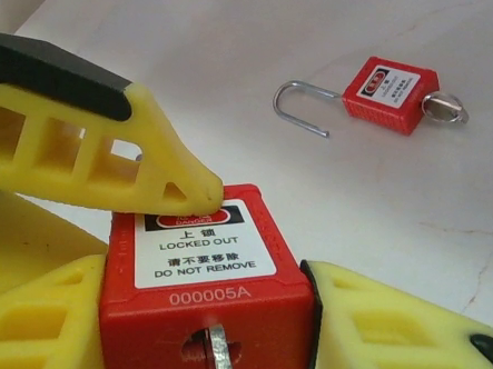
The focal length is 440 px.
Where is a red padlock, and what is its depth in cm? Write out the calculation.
Location: (205, 268)
Edge pixels: (100, 303), (303, 275)
Size in the image = sqrt((303 - 100)^2 + (303 - 275)^2) = 205 px
Physical size: about 3.7 cm
Distance = focal length * physical size / size in the image = 440 * 3.7 / 205 = 7.9 cm
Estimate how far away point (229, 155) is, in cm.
33.0
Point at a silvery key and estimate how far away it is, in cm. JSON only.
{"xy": [446, 106], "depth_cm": 25.0}
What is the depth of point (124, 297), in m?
0.076
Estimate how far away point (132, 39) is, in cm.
48.8
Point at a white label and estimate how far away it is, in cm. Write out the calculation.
Location: (205, 245)
Edge pixels: (135, 250), (260, 236)
Size in the image = sqrt((260 - 135)^2 + (250 - 236)^2) = 126 px
Physical size: about 2.6 cm
Distance = focal length * physical size / size in the image = 440 * 2.6 / 126 = 9.1 cm
